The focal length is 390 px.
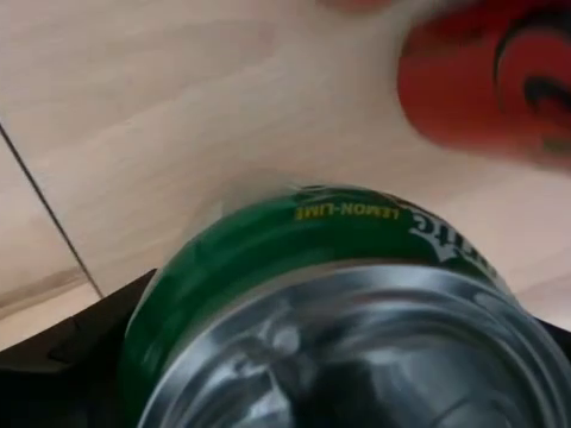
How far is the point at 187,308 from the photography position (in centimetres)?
6.1

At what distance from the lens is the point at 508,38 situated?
11.6 centimetres

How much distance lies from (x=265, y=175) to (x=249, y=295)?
0.403 ft

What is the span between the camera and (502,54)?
11.8cm

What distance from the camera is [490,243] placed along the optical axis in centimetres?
26.0

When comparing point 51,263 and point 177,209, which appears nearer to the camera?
point 177,209

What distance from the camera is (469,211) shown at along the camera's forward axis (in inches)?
9.86

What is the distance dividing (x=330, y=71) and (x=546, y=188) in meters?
0.176

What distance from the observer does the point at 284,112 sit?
0.168 meters

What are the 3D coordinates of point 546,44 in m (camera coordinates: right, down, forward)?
(0.066, -0.043, 0.103)

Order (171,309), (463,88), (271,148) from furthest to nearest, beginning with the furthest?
(271,148)
(463,88)
(171,309)

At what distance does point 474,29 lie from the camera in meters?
0.131

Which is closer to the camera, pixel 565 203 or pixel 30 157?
pixel 30 157

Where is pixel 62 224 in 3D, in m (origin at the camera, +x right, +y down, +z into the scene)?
(-0.100, 0.005, 0.164)

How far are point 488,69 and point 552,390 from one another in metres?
0.098

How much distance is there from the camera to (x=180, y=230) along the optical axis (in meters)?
0.175

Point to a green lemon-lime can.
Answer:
(355, 268)

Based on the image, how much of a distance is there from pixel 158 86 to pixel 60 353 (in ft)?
0.406
